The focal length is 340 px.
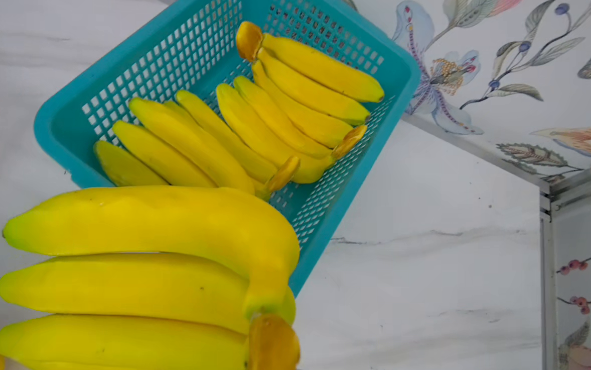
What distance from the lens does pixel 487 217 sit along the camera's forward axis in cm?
51.5

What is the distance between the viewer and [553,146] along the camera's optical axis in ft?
1.798

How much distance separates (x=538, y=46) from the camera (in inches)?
17.42

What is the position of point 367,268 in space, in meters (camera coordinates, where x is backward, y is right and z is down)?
(-0.424, 0.088, 0.098)

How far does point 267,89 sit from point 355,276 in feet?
0.798

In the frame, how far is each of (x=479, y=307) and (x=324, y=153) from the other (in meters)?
0.278

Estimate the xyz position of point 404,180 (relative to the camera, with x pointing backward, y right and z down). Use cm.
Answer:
(-49.7, 15.3, -0.5)

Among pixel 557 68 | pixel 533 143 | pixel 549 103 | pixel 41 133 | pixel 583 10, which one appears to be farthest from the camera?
pixel 533 143

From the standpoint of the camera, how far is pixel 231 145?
384 millimetres

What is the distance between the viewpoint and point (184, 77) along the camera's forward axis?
1.321 feet

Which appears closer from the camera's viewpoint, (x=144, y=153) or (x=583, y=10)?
(x=144, y=153)

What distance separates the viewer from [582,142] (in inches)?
20.80

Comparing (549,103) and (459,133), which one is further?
(459,133)

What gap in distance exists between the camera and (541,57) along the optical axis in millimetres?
451

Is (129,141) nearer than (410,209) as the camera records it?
Yes

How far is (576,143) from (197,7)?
1.828ft

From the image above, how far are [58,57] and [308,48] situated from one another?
31.6 centimetres

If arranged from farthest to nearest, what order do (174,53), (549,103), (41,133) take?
1. (549,103)
2. (174,53)
3. (41,133)

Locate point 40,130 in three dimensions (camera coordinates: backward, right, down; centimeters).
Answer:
(-26.4, -21.1, -4.2)

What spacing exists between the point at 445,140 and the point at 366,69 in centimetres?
20.5

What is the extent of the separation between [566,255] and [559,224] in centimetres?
5.5

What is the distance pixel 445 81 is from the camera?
514 mm

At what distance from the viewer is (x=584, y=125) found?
50.6 centimetres
